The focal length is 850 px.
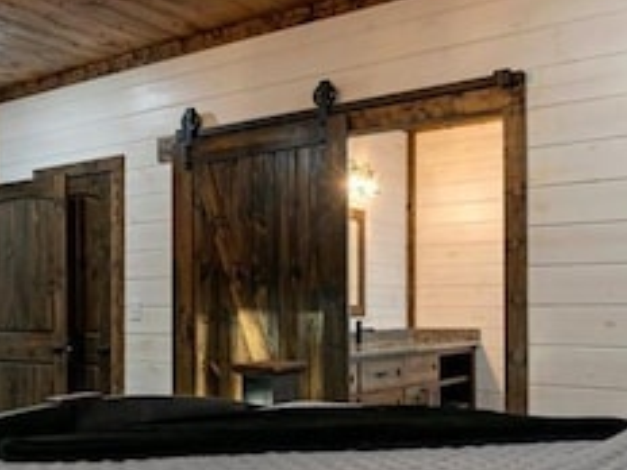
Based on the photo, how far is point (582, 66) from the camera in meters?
3.83

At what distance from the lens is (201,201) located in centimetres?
468

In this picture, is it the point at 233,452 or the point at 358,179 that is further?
the point at 358,179

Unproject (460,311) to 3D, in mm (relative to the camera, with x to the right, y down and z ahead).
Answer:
(985, 559, 6323)

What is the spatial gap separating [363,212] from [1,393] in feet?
8.98

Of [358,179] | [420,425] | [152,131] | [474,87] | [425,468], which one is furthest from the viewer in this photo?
[358,179]

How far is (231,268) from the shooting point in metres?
4.59

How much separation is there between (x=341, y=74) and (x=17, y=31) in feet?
5.67

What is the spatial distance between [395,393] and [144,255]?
1.66m

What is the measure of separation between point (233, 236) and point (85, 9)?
1.39m

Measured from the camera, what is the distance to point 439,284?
6.43 meters

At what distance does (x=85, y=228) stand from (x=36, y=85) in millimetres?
1050

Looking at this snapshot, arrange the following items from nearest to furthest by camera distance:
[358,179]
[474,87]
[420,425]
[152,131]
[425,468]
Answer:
[425,468]
[420,425]
[474,87]
[152,131]
[358,179]

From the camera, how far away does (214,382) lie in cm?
458

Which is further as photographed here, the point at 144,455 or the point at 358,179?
the point at 358,179

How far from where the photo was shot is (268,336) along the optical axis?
4438 mm

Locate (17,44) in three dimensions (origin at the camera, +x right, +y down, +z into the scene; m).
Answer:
(-1.67, -1.08, 4.66)

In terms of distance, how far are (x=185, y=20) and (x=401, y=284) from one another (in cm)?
272

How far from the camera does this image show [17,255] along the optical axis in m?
5.18

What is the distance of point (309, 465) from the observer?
5.79 feet

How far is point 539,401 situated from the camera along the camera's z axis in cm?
378

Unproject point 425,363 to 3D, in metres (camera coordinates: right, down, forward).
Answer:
(0.65, 0.80, 5.45)

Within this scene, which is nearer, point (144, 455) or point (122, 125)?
point (144, 455)
